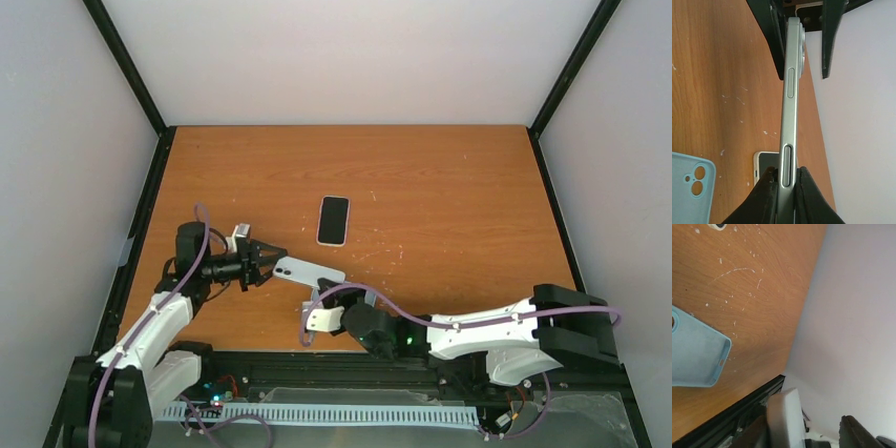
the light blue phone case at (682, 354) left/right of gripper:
Left
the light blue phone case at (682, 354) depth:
233mm
